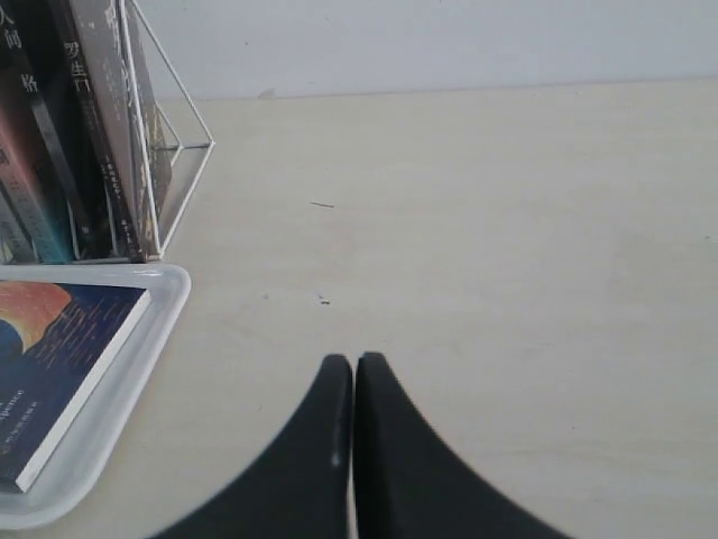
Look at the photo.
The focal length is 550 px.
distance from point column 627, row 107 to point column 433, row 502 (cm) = 59
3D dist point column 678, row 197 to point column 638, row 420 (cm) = 22
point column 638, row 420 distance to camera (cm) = 29
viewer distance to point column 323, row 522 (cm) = 6
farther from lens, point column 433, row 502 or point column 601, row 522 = point column 601, row 522
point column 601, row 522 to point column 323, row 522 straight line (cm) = 24
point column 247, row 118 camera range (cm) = 63
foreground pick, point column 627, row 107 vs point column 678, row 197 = point column 678, row 197
